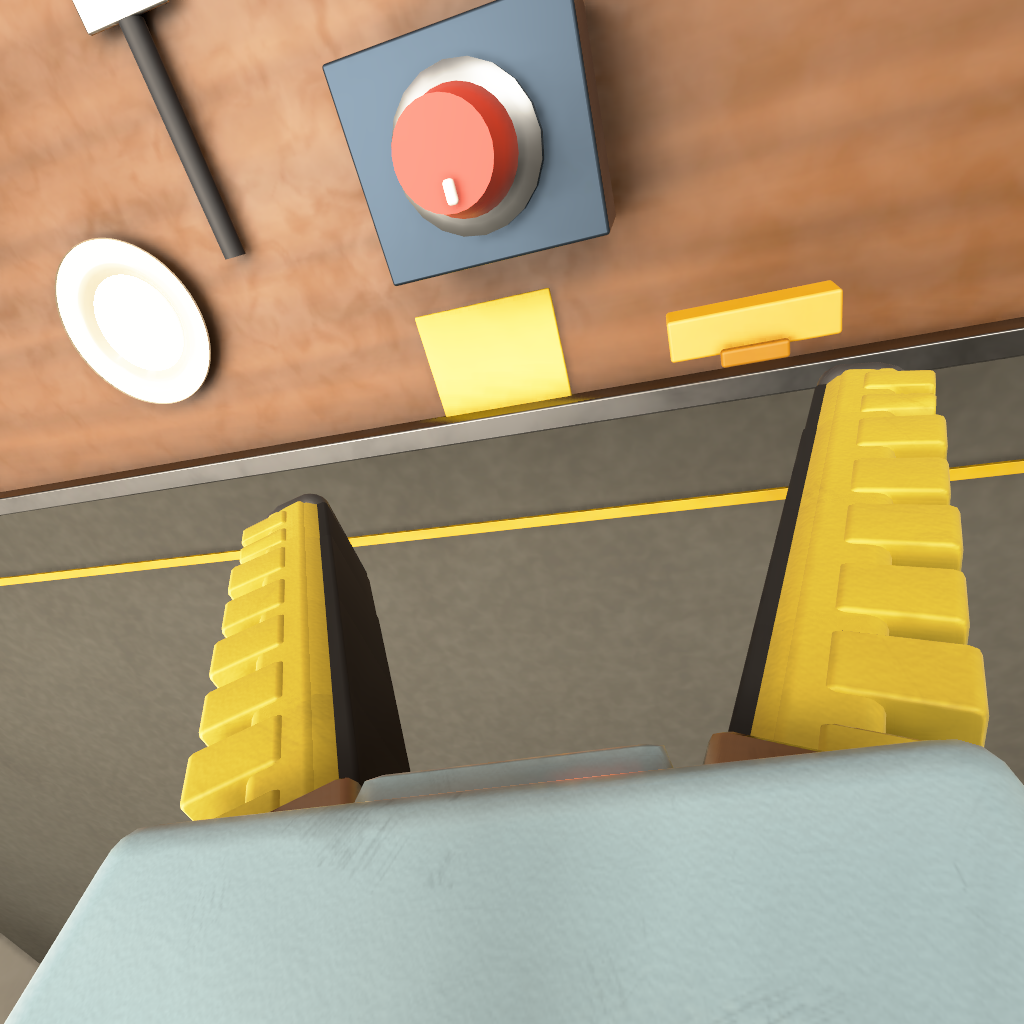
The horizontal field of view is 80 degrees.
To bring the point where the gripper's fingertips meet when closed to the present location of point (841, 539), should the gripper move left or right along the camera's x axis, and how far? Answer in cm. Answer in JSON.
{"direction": "right", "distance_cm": 3.1}

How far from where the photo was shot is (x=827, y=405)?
109mm

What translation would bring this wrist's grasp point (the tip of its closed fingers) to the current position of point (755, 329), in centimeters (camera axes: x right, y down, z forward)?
(12.2, -9.5, 19.5)

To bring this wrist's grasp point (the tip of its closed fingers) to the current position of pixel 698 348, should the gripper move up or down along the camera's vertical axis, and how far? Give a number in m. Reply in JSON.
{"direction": "up", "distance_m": 0.088}

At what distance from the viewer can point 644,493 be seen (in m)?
1.488

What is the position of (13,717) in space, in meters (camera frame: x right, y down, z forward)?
(-2.150, 0.886, 2.630)

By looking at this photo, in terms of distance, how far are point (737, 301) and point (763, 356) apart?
0.036 metres

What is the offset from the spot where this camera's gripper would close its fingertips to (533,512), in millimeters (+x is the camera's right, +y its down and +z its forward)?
(44, 6, 1437)

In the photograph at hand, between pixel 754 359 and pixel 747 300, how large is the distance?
34 millimetres

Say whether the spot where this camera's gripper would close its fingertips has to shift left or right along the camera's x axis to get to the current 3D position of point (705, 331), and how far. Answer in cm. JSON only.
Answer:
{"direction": "right", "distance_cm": 9.6}

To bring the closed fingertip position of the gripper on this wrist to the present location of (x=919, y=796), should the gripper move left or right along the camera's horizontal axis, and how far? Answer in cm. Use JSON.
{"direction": "right", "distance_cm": 1.6}

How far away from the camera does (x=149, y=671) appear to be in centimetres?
226.4

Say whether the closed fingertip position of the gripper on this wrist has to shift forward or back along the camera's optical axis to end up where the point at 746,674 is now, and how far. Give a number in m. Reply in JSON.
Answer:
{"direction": "back", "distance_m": 0.071}

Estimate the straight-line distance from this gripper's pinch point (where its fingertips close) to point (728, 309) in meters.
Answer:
0.247

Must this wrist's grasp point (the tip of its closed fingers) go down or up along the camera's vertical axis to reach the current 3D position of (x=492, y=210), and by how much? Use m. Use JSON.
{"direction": "up", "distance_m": 0.166}

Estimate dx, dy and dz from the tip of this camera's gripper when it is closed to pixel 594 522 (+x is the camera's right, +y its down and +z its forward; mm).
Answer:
(199, 32, 1418)

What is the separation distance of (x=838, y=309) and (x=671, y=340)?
86mm

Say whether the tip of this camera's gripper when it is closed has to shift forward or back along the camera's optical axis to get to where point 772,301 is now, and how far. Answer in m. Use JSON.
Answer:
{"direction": "forward", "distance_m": 0.188}

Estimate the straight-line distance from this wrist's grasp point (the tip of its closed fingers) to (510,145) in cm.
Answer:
25.1

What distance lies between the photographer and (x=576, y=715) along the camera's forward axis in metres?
1.957
